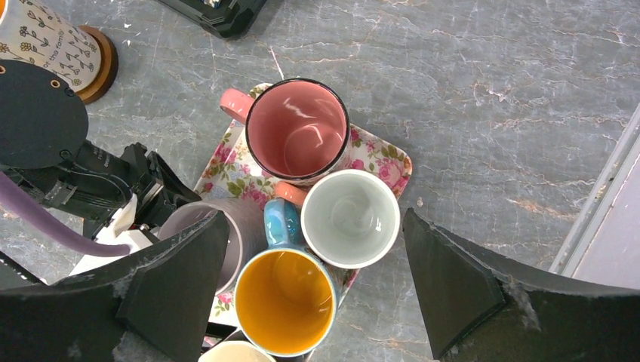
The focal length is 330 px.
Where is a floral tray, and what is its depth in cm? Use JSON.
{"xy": [234, 177], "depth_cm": 39.7}
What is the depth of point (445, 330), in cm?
10.1
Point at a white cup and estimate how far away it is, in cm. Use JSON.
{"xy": [349, 203], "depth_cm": 36.3}
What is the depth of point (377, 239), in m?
0.305
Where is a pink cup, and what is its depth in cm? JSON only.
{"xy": [294, 120], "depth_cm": 35.5}
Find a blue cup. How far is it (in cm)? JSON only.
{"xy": [287, 286], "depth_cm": 35.2}
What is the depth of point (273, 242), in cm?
27.4
